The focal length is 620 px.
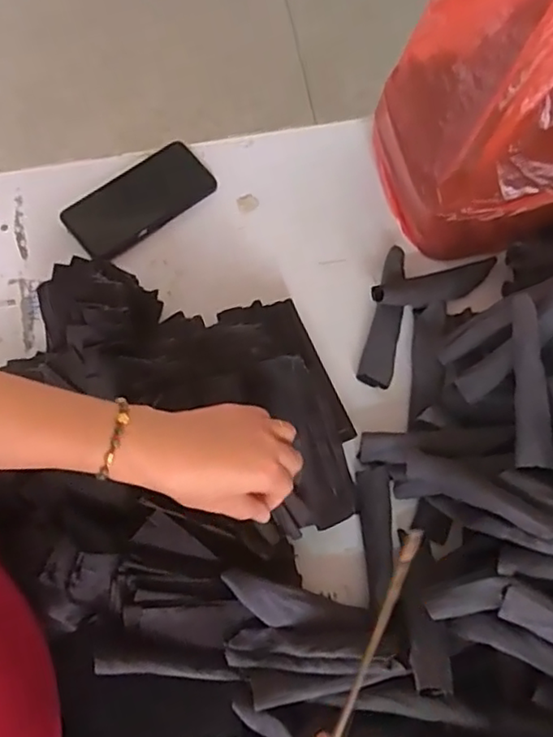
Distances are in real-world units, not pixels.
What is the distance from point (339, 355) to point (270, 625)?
0.890ft

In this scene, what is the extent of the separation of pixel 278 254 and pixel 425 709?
1.536 ft

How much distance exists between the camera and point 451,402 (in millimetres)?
604

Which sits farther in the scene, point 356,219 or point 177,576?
point 356,219

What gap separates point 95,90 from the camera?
210.1 cm

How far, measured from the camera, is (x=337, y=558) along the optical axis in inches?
23.13

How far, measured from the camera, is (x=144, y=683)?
53.6 centimetres

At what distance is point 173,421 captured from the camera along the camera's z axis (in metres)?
0.444

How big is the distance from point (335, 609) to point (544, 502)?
0.200 meters

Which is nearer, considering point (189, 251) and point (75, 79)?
point (189, 251)

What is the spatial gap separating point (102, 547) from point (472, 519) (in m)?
0.325

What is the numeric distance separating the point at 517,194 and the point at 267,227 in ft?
0.880

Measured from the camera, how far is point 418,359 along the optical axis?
2.119ft

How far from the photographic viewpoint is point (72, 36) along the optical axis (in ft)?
7.032

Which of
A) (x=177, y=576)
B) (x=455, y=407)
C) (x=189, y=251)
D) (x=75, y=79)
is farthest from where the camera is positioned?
(x=75, y=79)

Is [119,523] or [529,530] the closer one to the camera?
[529,530]

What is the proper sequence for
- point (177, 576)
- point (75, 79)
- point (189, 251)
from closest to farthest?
point (177, 576) → point (189, 251) → point (75, 79)

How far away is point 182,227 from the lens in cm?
70.9

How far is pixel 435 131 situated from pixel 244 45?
71.10 inches

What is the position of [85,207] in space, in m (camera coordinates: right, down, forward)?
(-0.211, -0.178, 0.711)

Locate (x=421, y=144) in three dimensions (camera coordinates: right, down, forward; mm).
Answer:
(144, -214, 604)

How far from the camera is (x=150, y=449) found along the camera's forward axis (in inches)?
16.58

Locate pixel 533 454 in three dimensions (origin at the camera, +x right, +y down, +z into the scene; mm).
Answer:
(216, 74, 503)
